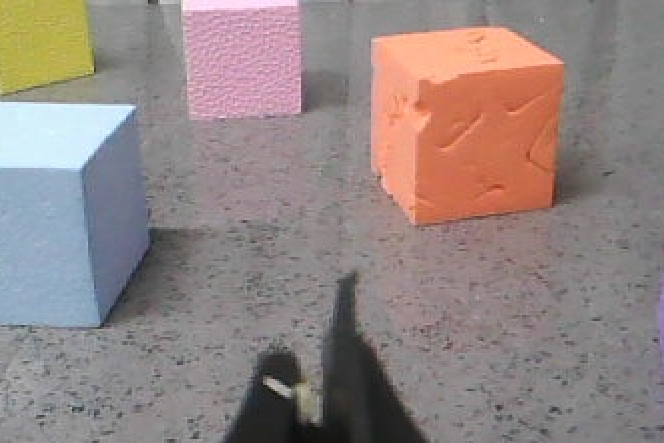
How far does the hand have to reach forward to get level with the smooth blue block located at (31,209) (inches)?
7.6

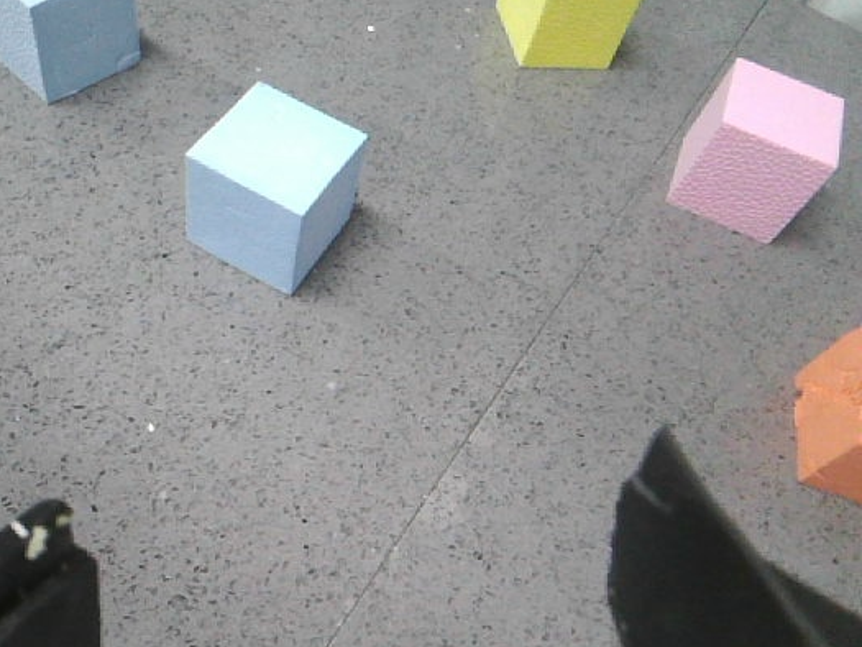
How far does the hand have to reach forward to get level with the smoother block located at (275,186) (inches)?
9.6

